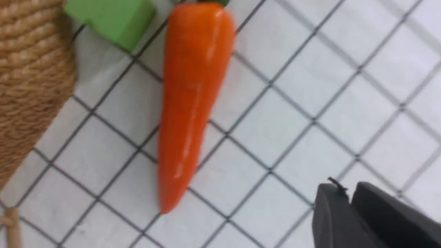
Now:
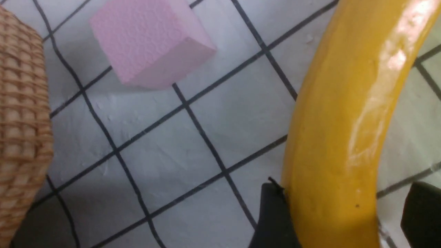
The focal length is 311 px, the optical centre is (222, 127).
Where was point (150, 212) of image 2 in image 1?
out of view
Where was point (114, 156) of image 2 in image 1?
out of view
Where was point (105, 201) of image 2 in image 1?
out of view
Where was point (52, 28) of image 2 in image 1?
out of view
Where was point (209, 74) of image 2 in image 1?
out of view
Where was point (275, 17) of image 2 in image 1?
out of view
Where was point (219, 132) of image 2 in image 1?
out of view
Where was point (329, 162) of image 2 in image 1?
out of view
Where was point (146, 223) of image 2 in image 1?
out of view
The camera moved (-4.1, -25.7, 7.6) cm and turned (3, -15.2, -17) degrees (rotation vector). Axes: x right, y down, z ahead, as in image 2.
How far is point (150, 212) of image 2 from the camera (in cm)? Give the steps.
In image 1: out of view, so can't triangulate
Depth ~ 18.1 cm
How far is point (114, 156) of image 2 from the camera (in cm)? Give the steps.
In image 1: out of view, so can't triangulate
Depth ~ 18.9 cm
